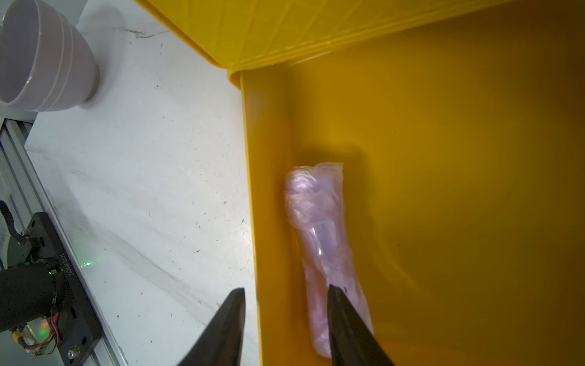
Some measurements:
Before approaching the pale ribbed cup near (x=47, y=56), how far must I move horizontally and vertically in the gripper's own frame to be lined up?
252 mm left, 103 mm up

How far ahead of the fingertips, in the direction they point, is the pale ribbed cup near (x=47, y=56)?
182 mm

